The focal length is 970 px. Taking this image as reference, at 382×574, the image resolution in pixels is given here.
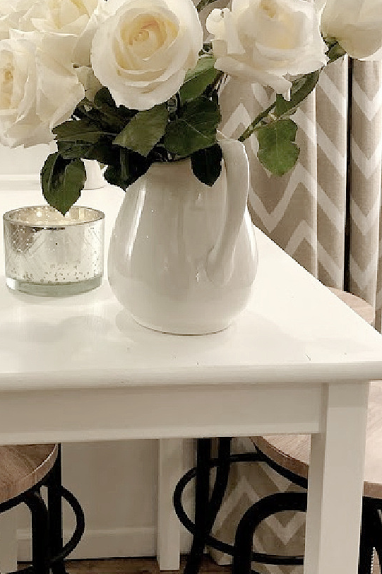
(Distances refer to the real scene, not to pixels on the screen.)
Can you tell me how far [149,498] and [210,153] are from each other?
4.83ft

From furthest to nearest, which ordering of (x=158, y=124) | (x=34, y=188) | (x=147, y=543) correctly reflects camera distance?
(x=147, y=543)
(x=34, y=188)
(x=158, y=124)

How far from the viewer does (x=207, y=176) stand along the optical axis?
108 cm

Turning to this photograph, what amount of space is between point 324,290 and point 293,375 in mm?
310

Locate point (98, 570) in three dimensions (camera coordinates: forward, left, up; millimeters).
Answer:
(2325, 222, -676)

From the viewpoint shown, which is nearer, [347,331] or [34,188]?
[347,331]

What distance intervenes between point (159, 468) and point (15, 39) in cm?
144

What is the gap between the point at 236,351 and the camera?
3.69 ft

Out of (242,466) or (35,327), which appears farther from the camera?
(242,466)

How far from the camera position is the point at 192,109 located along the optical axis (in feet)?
3.40

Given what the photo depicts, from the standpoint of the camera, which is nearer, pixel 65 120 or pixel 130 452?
pixel 65 120

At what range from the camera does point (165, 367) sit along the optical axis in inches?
42.3

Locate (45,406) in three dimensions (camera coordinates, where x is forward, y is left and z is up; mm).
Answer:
(1083, 163, -134)

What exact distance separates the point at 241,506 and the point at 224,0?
1.14 meters

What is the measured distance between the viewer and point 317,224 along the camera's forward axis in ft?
6.99

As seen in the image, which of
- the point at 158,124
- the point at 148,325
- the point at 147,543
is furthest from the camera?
the point at 147,543

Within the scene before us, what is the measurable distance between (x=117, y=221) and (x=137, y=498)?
1.31 metres

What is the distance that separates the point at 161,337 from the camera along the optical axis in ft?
3.82

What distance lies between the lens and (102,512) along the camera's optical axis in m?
2.37

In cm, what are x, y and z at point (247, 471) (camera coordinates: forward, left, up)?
(223, -13, -42)

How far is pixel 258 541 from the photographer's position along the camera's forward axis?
2.28 metres

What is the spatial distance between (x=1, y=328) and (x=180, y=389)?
0.79ft

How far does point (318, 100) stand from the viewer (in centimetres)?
208
